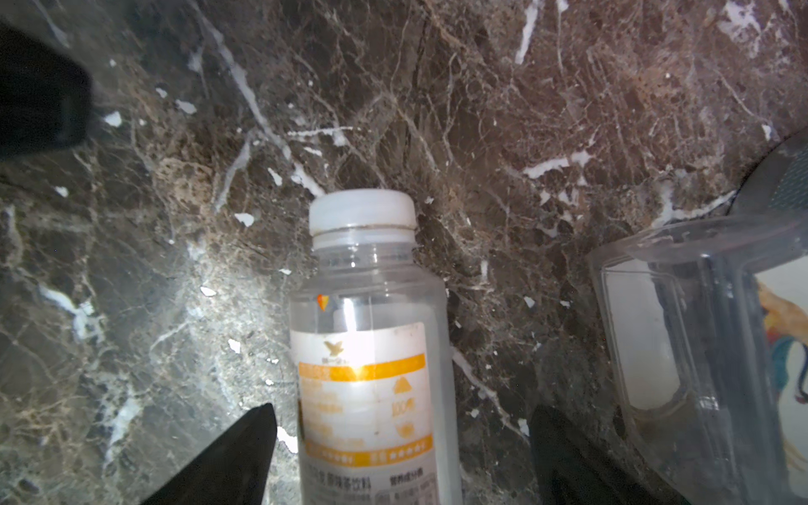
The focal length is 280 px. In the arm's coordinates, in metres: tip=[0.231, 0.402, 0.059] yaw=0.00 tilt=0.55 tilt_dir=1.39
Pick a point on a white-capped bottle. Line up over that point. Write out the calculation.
White-capped bottle: pixel (371, 351)
Going straight down, the gripper lands at: (397, 422)
Offset right in the image ≈ -0.009 m
Offset up in the image ≈ 0.025 m
Image right, in the arm's axes = (cos(yaw), sin(yaw)) = (cos(0.00), sin(0.00)) = (1.000, 0.000)
Image up, in the arm's axes = (-sin(yaw), cos(yaw)) = (0.000, 1.000)
Move = offset right × image right + offset up × image up = -0.009 × (1.000, 0.000) + 0.025 × (0.000, 1.000) = (-0.009, 0.025) m
Target = tip + move = (0.231, 0.402) + (-0.009, 0.025) = (0.222, 0.427) m
Length of the move = √((-0.009)² + 0.025²) = 0.027 m
Lined up already (within 0.02 m)? 0.027 ≥ 0.02, so no
